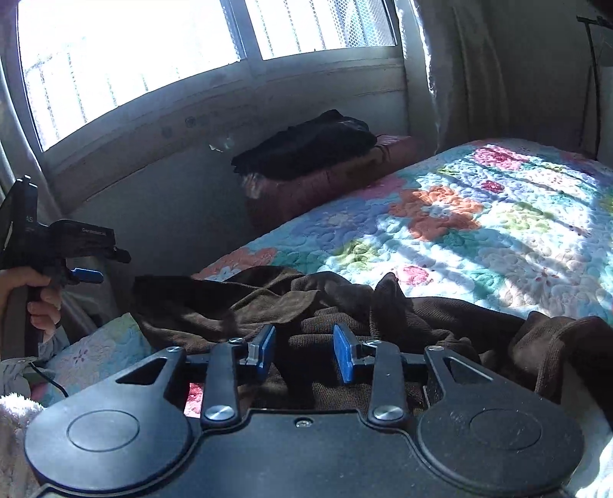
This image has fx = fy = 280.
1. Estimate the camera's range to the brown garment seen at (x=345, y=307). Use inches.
10.5 in, roughly.
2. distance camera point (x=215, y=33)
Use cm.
Estimated at 61.4 cm.
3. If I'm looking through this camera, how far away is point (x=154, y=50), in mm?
Roughly 562 mm from the viewpoint.
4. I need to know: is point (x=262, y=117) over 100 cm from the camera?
No.
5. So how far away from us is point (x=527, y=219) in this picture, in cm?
About 35.0 cm from the camera.
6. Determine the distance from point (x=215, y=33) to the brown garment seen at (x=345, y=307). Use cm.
Roughly 86.6 cm in a straight line.
